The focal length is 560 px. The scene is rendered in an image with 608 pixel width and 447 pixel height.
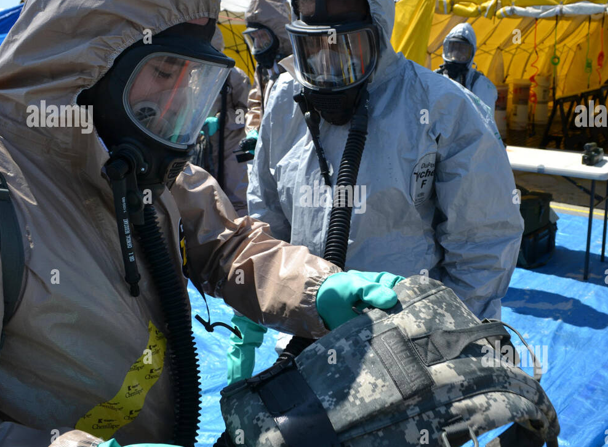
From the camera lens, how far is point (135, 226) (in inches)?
53.5

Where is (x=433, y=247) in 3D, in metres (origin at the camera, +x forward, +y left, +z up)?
(2.11, -0.49, -0.09)

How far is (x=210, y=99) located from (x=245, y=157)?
11.3 ft

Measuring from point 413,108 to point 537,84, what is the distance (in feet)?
34.6

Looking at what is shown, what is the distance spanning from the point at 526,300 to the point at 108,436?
164 inches

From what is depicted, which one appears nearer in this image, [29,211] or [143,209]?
[29,211]

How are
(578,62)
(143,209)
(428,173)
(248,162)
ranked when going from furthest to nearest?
(578,62), (248,162), (428,173), (143,209)

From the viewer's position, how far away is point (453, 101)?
203cm

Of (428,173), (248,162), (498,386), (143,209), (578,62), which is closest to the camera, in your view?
(498,386)

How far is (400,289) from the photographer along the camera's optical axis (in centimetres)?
122

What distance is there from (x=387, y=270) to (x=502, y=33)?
35.3ft

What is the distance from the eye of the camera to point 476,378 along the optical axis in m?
1.01

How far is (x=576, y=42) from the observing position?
41.0 ft

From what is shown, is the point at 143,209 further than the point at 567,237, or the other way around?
the point at 567,237

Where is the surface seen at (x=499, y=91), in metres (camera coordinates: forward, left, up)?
(11.17, -3.95, 2.67)

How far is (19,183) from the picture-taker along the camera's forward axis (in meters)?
1.06

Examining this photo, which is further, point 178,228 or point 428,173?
point 428,173

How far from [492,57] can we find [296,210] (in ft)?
35.7

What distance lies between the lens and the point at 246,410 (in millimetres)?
1032

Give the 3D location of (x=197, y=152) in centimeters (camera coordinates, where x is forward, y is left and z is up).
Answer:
(518, 96, 65)

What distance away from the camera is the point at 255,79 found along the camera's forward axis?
5.68 metres

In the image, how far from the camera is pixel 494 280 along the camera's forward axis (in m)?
2.04

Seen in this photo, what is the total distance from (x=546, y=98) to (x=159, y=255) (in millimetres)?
11583
